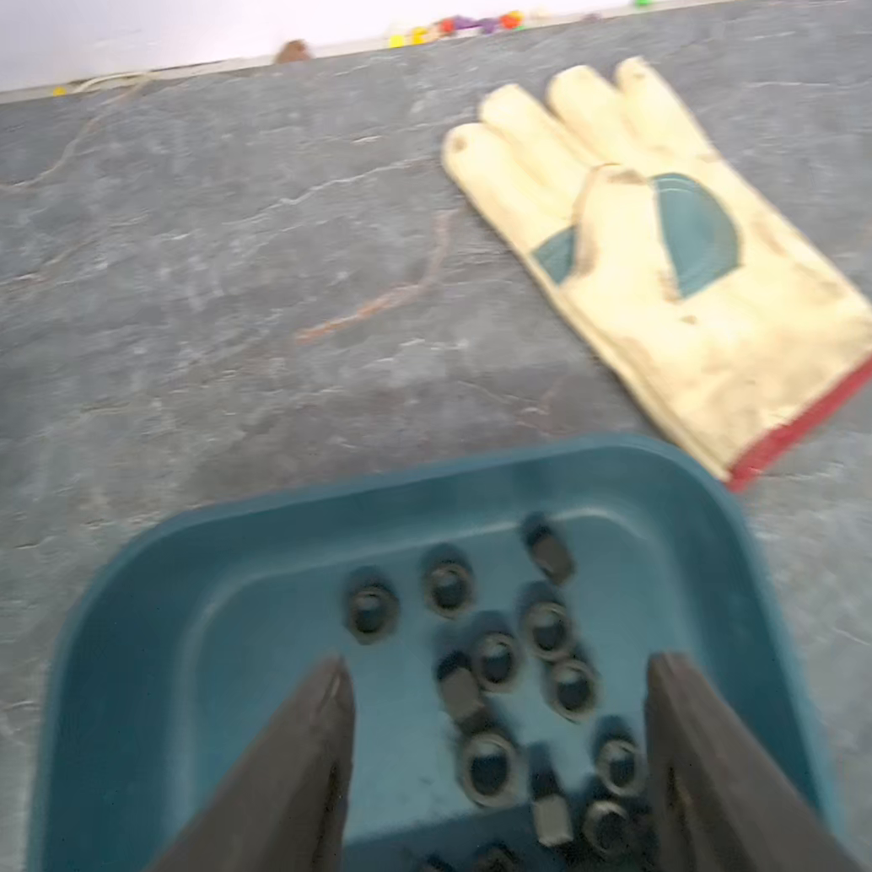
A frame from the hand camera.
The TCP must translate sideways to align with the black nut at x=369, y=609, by 53 mm left.
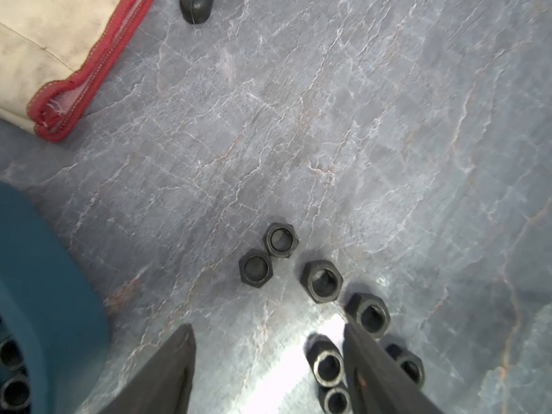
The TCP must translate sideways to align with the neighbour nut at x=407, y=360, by 91 mm right.
